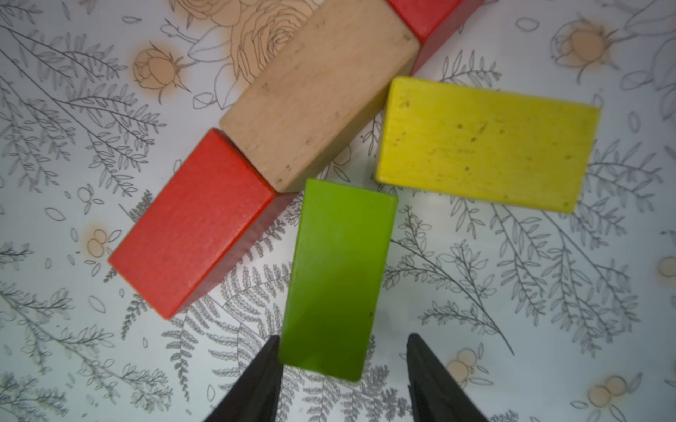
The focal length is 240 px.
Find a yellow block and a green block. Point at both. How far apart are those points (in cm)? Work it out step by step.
Yellow block: at (482, 144), depth: about 7.0 cm
Green block: at (346, 216), depth: about 7.4 cm
Gap across the image: about 4.5 cm
Depth gap = 7.4 - 7.0 = 0.4 cm
Straight-line distance = sqrt(gap across the image^2 + depth gap^2) = sqrt(4.5^2 + 0.4^2) = 4.5 cm
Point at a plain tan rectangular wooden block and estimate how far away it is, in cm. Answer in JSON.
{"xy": [318, 94], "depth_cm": 7.3}
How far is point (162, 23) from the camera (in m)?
0.103
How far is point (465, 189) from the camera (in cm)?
7.2
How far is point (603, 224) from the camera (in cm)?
9.8
